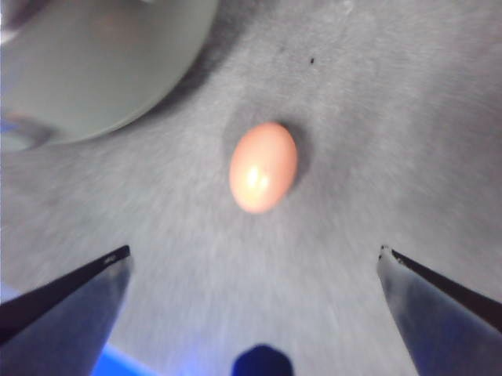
As the crow flies, the egg @ (x=263, y=167) to the pot @ (x=93, y=63) is 11.0 centimeters.
The span of the egg from edge to edge is 4.5 centimeters.
The distance between the lens and the pot is 18.3 centimeters.
